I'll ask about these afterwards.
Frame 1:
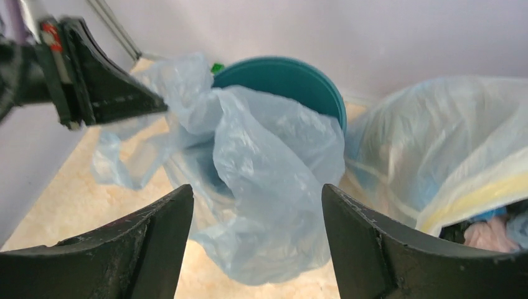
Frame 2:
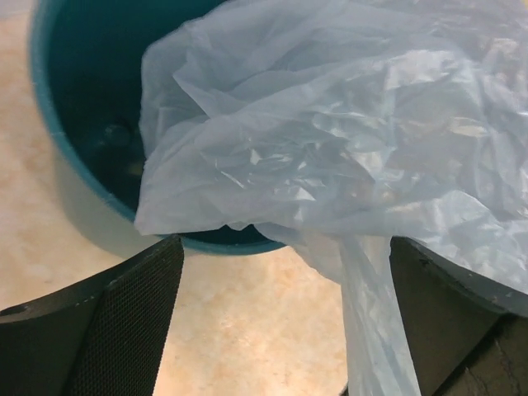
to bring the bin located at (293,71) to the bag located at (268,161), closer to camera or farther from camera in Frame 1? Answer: closer
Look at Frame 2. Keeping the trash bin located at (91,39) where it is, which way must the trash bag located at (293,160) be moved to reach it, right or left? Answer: left
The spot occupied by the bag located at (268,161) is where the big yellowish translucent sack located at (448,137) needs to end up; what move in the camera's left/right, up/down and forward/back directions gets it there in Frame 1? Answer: left: 0.194 m, down: 0.023 m and back: 0.062 m
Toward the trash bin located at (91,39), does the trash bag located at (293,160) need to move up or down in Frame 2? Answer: up
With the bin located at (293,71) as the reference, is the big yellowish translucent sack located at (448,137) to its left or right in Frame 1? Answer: right
